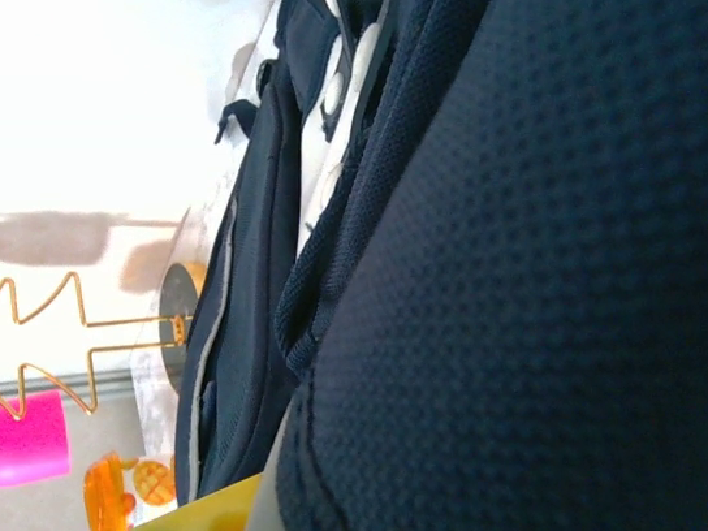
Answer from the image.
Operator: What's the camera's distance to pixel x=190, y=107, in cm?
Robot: 47.8cm or so.
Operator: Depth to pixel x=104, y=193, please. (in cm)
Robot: I'd estimate 52.0cm.
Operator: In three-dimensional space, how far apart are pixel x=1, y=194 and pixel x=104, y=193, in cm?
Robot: It's about 9.1cm.
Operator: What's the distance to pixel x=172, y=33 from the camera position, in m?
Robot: I'd say 0.410m.
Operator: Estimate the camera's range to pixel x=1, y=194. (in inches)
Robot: Around 18.3in.
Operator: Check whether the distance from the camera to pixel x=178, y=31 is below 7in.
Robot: No.
